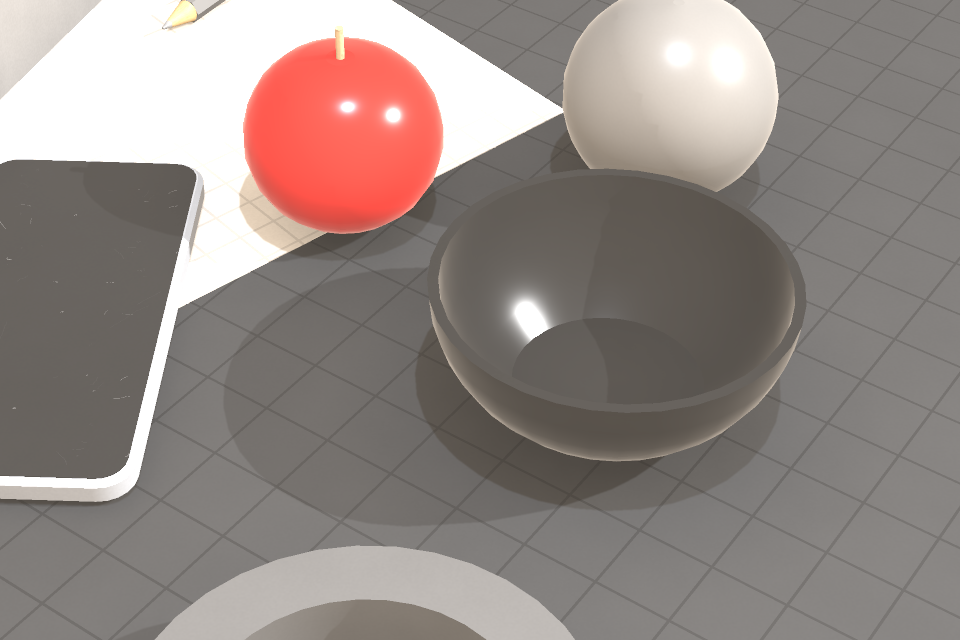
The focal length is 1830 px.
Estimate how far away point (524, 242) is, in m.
0.53
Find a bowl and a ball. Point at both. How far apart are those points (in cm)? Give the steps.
Bowl: pixel (615, 310), depth ≈ 53.5 cm
Ball: pixel (671, 91), depth ≈ 53.7 cm
Gap in the image plane ≈ 6.6 cm
Depth gap = 53.7 − 53.5 = 0.2 cm
Total distance = √(gap in the image plane² + depth gap²) = √(6.6² + 0.2²) = 6.6 cm
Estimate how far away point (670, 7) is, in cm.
54.6
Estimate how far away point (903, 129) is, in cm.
61.6
